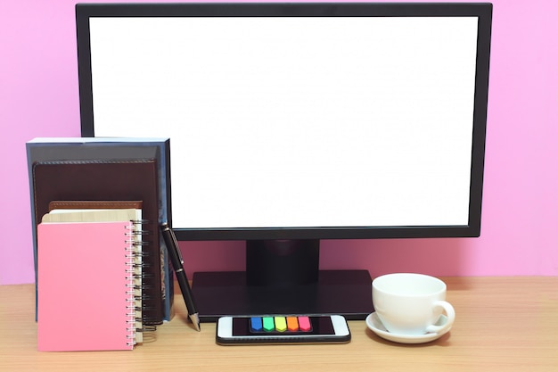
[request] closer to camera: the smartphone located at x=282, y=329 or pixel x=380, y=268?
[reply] the smartphone located at x=282, y=329
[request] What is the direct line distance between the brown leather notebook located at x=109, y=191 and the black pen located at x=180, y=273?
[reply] 12.1 cm
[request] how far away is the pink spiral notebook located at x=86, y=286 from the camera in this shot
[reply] 107.6 cm
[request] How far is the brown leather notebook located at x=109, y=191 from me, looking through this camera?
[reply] 111.3 cm
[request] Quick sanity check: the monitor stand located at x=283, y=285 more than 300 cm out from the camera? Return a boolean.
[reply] false
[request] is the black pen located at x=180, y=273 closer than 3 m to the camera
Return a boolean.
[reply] true
